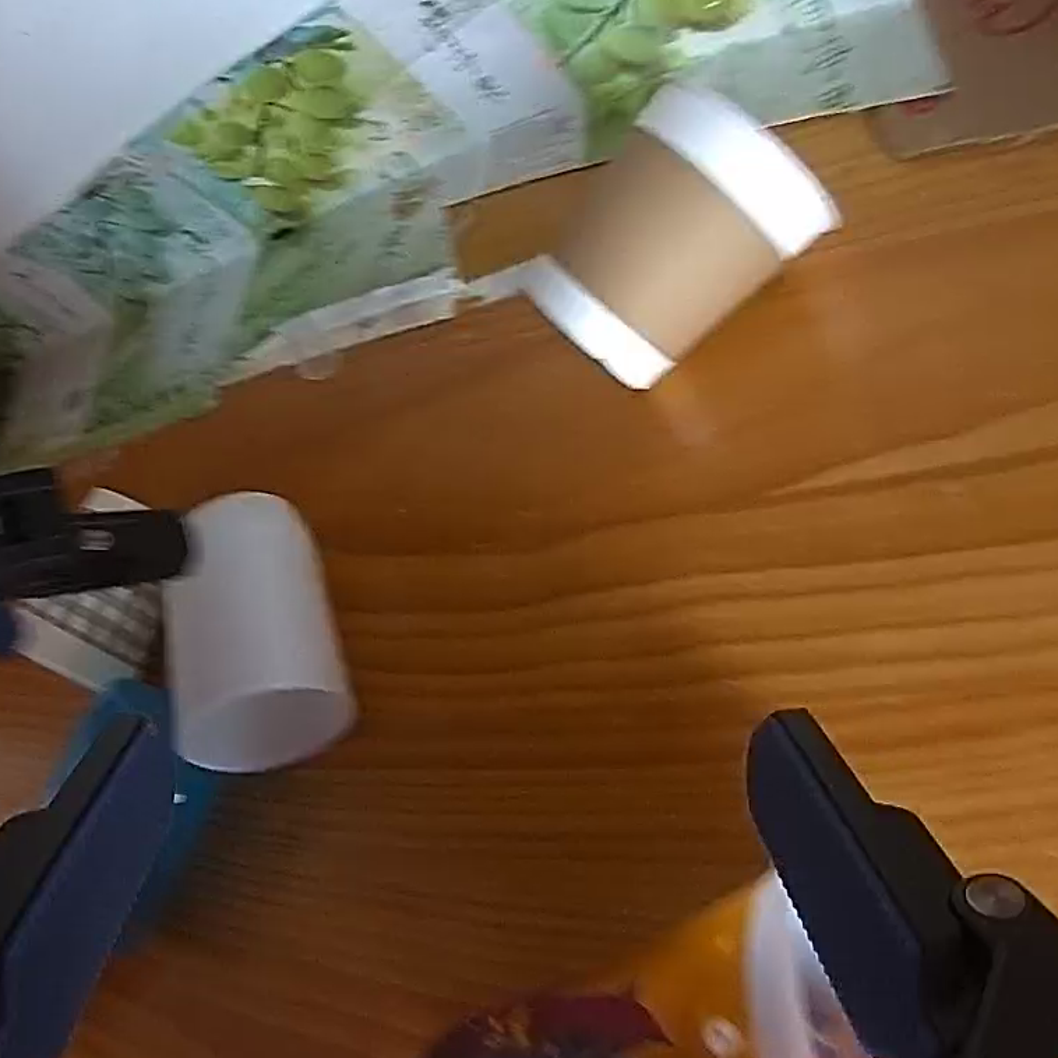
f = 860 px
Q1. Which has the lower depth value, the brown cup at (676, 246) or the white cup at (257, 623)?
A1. Comparing the brown cup at (676, 246) and the white cup at (257, 623), the smaller distance from the camera belongs to the brown cup.

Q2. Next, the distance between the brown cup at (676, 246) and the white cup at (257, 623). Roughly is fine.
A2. The Euclidean distance from the brown cup at (676, 246) to the white cup at (257, 623) measures 18 cm.

